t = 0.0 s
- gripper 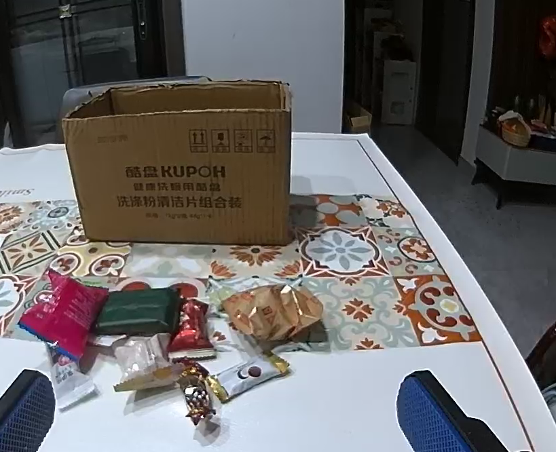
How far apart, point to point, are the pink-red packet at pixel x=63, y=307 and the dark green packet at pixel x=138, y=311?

0.062 m

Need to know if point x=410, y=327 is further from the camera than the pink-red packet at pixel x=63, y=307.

yes

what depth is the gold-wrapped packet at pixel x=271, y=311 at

0.309 m

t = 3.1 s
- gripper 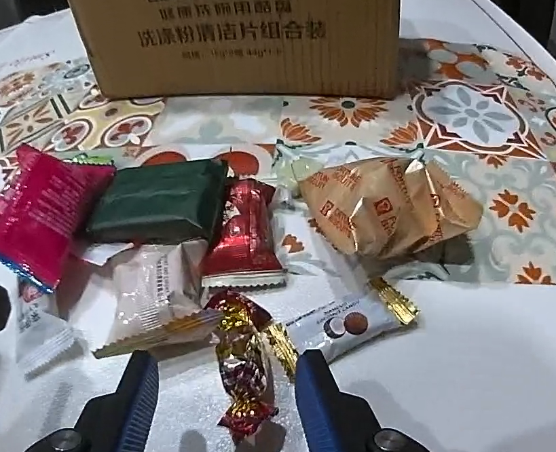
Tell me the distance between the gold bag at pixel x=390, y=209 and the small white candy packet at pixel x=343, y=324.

0.049 m

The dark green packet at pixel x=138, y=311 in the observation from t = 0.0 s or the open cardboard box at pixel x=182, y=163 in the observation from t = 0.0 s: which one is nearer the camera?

the dark green packet

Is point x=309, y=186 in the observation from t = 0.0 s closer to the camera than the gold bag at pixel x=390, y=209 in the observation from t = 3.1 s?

no

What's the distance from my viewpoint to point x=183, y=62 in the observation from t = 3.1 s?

0.285 m

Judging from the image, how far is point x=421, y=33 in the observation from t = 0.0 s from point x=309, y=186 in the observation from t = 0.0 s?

3.247 m

